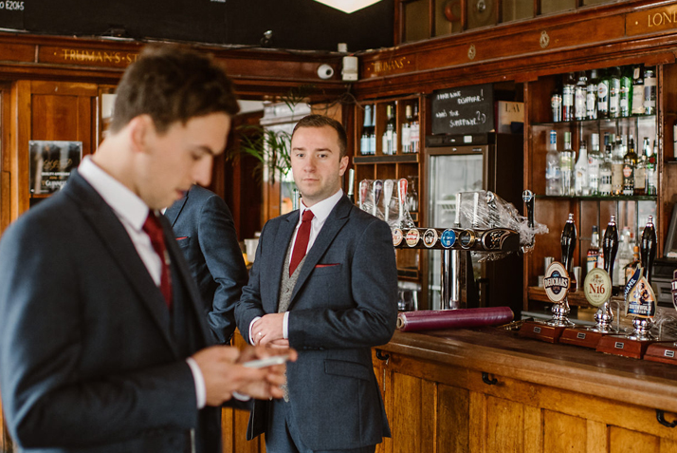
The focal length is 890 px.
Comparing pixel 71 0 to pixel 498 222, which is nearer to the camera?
pixel 498 222

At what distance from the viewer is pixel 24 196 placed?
6.25m

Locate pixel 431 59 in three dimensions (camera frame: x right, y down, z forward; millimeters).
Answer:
(668, -1192, 6358)

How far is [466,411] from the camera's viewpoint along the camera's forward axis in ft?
10.1

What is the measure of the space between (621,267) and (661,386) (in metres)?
3.07

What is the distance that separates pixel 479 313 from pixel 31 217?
2.30m

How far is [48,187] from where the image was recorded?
20.7 ft

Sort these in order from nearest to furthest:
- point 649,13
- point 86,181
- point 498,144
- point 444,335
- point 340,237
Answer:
point 86,181
point 340,237
point 444,335
point 649,13
point 498,144

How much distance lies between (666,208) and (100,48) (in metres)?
3.85

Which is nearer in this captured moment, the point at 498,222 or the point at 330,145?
the point at 330,145

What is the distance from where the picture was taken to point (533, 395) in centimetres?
285

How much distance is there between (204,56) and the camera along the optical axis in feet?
5.28

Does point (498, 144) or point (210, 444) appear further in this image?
point (498, 144)

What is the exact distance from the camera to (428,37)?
6549mm

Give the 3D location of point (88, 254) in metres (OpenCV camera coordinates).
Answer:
(-0.42, 0.05, 1.51)

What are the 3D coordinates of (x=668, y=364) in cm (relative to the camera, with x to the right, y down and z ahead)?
(100, 42, 271)

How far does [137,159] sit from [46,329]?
0.33 m

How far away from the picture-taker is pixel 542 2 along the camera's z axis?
227 inches

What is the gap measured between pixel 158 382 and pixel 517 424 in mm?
1677

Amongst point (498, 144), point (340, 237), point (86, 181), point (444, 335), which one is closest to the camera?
point (86, 181)

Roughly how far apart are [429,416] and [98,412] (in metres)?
1.94

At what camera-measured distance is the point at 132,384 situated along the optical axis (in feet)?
4.97

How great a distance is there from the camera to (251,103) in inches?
427
